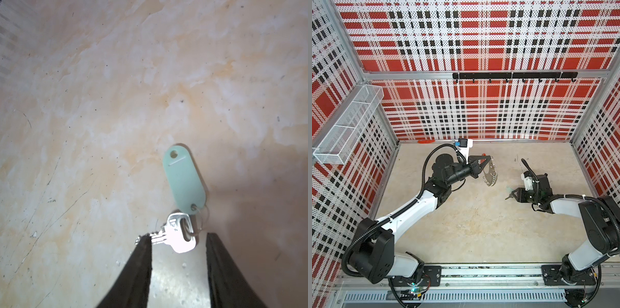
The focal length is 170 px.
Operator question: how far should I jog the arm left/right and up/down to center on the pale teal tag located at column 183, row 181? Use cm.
right 0.6 cm; up 1.0 cm

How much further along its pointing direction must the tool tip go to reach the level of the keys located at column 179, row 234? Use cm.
2.1 cm

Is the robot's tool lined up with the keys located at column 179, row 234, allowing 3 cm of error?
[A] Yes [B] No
A

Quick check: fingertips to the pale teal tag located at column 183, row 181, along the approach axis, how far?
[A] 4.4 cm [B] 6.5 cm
A

